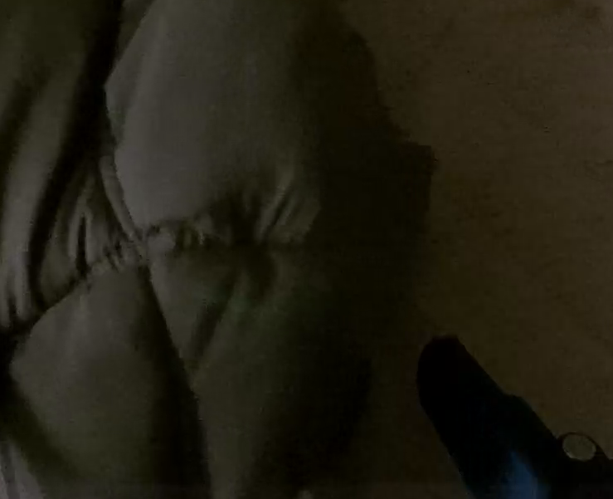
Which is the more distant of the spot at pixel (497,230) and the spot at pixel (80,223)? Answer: The spot at pixel (497,230)
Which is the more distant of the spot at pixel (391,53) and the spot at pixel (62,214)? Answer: The spot at pixel (391,53)
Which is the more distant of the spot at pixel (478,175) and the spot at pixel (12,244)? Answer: The spot at pixel (478,175)
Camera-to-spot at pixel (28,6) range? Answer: ~7.6 centimetres
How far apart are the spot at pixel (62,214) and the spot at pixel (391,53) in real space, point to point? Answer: ~9.9 centimetres
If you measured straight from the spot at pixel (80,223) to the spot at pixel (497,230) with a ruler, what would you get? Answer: ~9.9 centimetres
